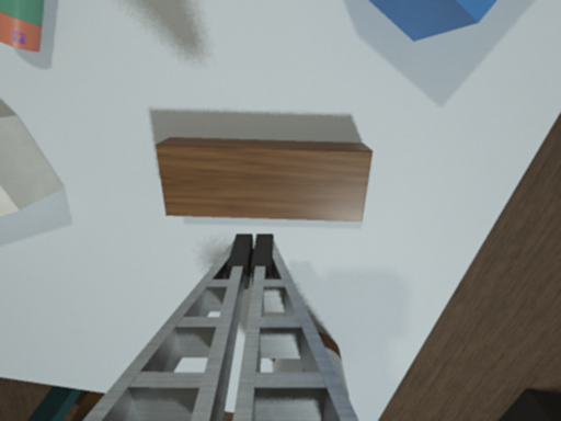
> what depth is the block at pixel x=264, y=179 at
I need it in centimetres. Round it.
18 cm.
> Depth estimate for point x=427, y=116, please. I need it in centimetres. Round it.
19 cm.
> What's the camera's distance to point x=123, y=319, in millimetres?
260 mm.
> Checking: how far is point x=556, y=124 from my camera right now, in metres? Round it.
0.85 m.
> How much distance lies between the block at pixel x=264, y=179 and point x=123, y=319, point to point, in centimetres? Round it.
19 cm.
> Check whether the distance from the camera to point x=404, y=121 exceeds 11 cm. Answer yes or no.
Yes.
